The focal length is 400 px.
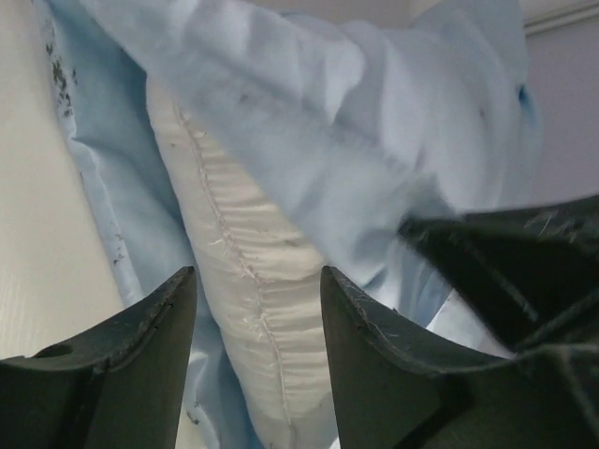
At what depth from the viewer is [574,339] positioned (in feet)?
0.542

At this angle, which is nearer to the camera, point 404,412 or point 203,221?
point 404,412

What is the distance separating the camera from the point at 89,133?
232 millimetres

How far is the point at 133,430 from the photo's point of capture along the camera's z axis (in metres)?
0.069

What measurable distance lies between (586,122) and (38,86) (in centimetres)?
89.7

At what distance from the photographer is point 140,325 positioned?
0.281ft

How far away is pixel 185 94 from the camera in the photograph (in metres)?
0.191

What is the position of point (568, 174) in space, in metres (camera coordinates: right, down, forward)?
(0.504, -0.094, 0.793)

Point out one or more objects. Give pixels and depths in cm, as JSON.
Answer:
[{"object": "pillow", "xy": [258, 253], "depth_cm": 23.1}, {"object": "pillowcase", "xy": [315, 112], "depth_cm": 21.3}]

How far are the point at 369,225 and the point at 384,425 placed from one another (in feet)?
0.525

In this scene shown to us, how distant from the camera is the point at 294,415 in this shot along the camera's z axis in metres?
0.264

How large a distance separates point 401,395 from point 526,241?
0.141 m

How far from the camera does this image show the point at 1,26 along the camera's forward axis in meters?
0.205

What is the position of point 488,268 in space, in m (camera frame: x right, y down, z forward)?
(0.086, 0.021, 0.191)

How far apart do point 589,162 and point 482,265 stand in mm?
748

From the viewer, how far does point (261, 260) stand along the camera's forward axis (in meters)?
0.232

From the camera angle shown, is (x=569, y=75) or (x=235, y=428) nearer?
(x=235, y=428)

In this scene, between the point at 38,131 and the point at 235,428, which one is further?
the point at 235,428
